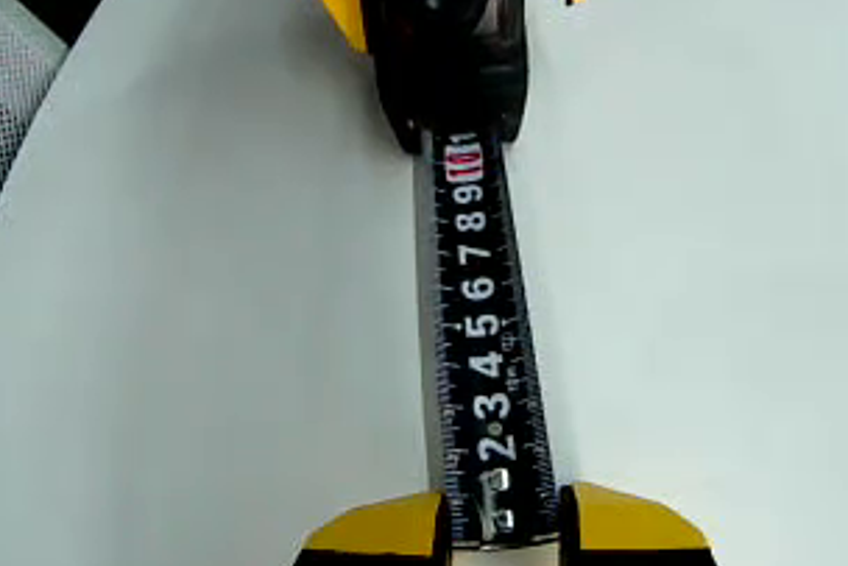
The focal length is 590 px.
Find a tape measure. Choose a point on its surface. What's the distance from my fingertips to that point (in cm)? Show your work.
Where the fingertips would meet: at (523, 470), depth ~ 12.5 cm
Tape measure: at (497, 480), depth ~ 11.0 cm
Forward = object depth - fingertip depth = 11.0 - 12.5 = -1.5 cm
Right of the fingertips ~ -0.6 cm
Down from the fingertips ~ -0.5 cm
Total distance = sqrt(forward**2 + right**2 + down**2) = sqrt((-1.5)**2 + (-0.6)**2 + (-0.5)**2) = 1.7 cm
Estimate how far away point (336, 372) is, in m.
0.145
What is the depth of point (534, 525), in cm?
10.4
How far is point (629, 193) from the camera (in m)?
0.174
